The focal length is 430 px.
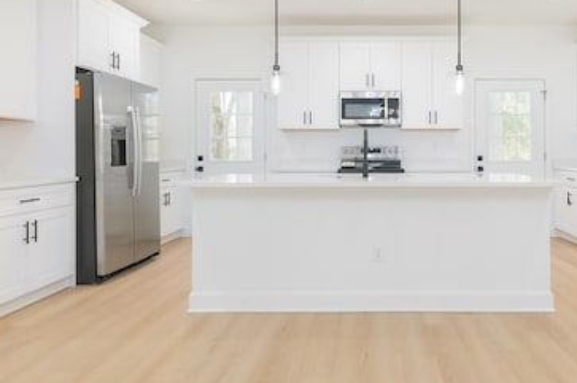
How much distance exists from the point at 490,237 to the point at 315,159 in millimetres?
3131

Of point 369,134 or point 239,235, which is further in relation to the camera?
point 369,134

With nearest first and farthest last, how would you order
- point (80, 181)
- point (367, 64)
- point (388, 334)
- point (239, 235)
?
1. point (388, 334)
2. point (239, 235)
3. point (80, 181)
4. point (367, 64)

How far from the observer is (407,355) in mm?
2436

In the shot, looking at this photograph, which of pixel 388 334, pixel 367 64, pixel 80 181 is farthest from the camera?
pixel 367 64

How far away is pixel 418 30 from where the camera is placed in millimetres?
5313

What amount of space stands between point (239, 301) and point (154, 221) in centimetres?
194

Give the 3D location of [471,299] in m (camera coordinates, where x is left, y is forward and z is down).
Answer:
(-1.32, 3.00, 0.78)

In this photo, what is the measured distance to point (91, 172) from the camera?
4.06 meters

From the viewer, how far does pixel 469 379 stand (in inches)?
84.0

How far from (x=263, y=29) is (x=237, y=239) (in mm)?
3541

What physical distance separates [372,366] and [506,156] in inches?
161

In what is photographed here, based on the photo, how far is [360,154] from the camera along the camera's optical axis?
221 inches

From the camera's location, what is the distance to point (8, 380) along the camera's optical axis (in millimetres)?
2563

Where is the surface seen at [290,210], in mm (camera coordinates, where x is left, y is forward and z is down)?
(-39, 3233, 128)

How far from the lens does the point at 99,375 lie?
2.53 meters

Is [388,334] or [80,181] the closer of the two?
[388,334]

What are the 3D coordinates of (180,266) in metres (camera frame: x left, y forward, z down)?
(1.01, 4.65, 0.71)

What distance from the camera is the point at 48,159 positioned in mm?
4087

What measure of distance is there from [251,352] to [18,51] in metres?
3.02

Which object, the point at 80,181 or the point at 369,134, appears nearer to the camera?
the point at 80,181

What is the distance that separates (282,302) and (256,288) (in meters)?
0.21

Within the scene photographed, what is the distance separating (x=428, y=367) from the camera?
228 cm
